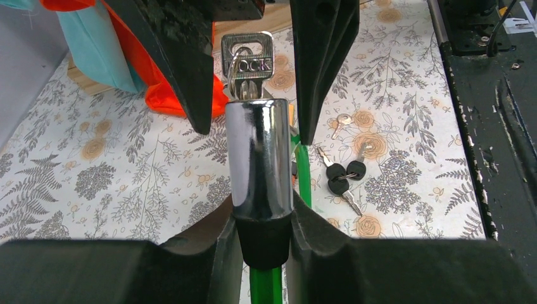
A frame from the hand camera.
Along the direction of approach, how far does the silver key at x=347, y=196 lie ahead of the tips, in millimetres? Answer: 85 mm
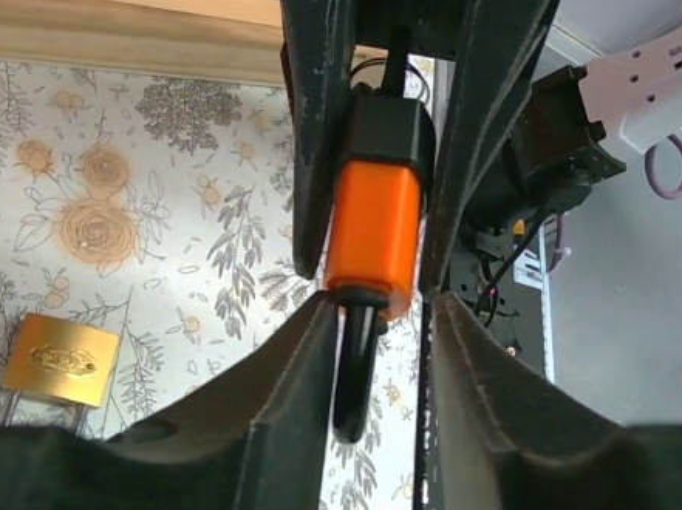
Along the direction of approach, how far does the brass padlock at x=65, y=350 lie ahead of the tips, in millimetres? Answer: 83 mm
